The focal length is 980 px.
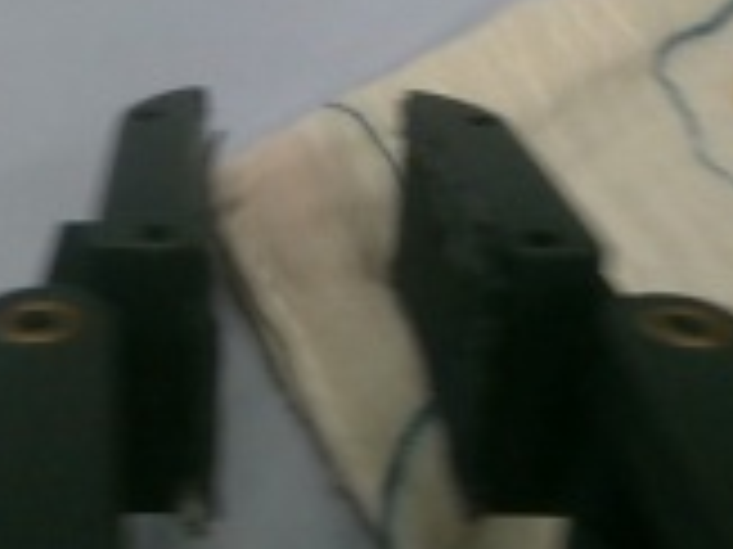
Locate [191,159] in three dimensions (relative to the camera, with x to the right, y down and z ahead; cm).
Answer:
(-1.6, -1.1, 8.9)

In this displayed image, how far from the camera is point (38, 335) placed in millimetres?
71

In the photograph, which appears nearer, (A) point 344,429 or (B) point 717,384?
(B) point 717,384

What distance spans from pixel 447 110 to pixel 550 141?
0.048 feet

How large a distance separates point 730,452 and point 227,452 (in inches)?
2.10

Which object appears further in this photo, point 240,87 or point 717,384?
point 240,87

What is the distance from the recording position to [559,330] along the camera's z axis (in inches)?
3.10

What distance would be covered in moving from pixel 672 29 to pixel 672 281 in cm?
3.3

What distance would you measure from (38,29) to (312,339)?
2.30 inches

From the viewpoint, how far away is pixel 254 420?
3.77 inches

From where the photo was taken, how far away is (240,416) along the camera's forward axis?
0.097m

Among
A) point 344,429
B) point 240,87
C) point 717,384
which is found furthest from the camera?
point 240,87

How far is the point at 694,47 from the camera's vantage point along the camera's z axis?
0.117m

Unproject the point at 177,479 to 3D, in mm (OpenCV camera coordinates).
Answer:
(-15, 16, 79)

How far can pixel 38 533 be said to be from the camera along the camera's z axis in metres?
0.055

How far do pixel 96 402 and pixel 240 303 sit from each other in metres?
0.033

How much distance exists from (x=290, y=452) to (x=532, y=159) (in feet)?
0.121

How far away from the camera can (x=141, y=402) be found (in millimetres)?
77

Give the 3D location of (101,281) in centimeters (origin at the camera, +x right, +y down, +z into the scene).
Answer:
(-2.1, 0.1, 7.6)

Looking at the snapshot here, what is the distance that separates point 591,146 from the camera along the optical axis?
0.108m

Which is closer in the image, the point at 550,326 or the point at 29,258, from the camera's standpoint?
the point at 550,326

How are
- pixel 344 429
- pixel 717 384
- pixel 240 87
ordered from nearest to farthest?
1. pixel 717 384
2. pixel 344 429
3. pixel 240 87

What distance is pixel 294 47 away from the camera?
0.125 m
